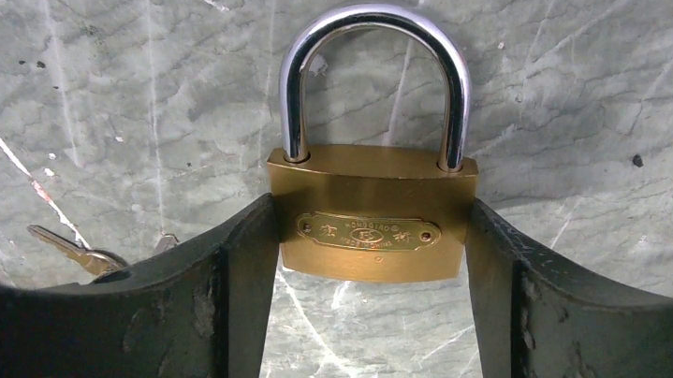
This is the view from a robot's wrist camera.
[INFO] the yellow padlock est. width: 0.055 m.
